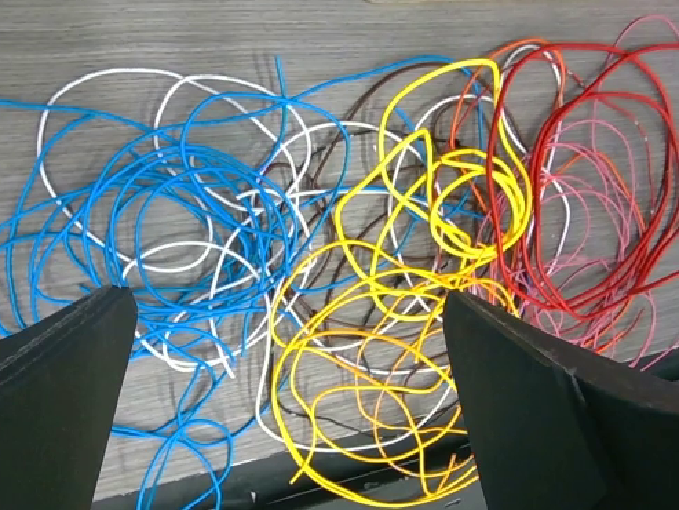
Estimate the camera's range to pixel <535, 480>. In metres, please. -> about 0.098 m
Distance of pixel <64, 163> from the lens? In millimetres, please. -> about 229 mm
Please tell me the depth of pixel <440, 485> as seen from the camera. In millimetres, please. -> about 367 mm
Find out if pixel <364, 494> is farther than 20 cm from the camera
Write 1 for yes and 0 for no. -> 1
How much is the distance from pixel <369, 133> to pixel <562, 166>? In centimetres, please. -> about 13.6 cm
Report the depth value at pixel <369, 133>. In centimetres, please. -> about 28.6 cm
